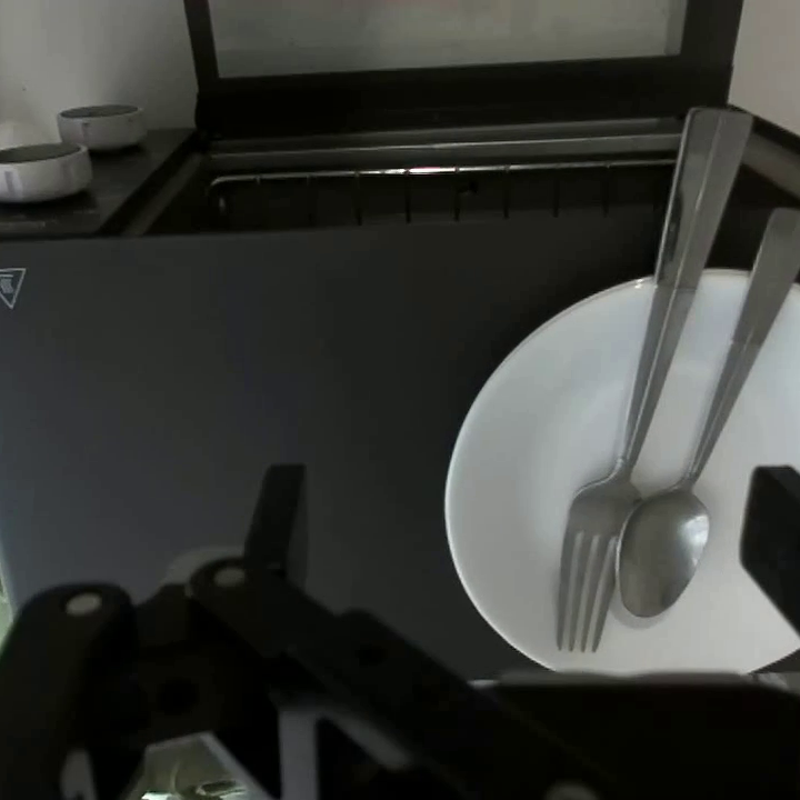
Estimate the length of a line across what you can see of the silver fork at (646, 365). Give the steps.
Real span ≈ 20.7 cm
Endpoints: (563, 649), (721, 110)
Apparent span = √((721 − 563)² + (649 − 110)²) = 562 px
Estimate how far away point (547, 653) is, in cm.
32.9
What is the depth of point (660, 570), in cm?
31.4
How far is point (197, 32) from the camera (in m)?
0.43
